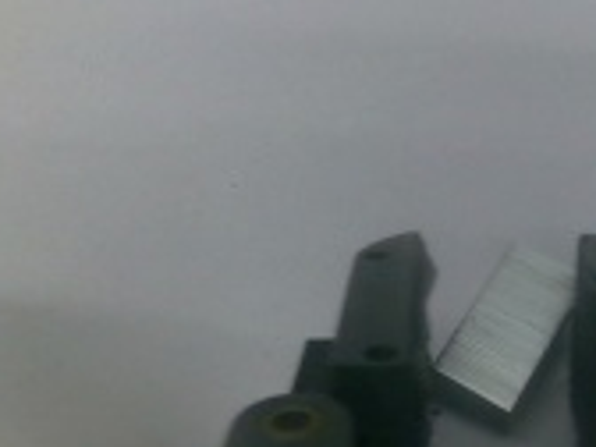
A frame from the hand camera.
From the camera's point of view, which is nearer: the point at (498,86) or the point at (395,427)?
Looking at the point at (498,86) and the point at (395,427), what sits nearer the lens is the point at (395,427).
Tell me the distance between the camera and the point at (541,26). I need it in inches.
The range from the camera to the point at (541,26) is 5.6 inches.
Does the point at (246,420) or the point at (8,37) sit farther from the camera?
In terms of distance to the camera, between the point at (246,420) and the point at (8,37) the larger belongs to the point at (8,37).
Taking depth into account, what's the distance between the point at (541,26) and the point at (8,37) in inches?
A string stretched from the point at (541,26) to the point at (8,37) would measure 4.0 inches.
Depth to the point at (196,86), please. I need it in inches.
From the lens, the point at (196,86) is about 5.7 inches away.
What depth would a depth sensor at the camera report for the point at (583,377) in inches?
Looking through the camera, the point at (583,377) is about 3.3 inches away.
